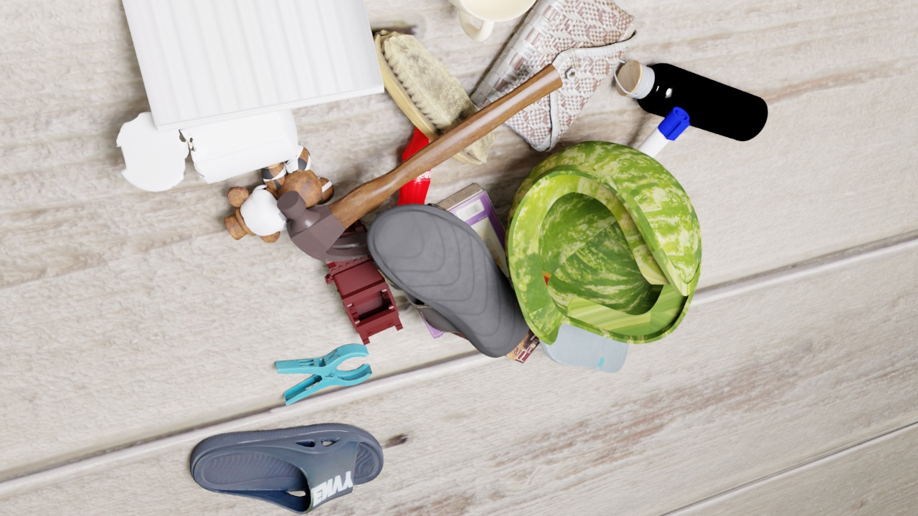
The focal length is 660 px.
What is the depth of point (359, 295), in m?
0.764
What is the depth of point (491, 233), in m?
0.801
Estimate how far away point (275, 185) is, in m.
0.673
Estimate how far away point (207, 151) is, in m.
0.596
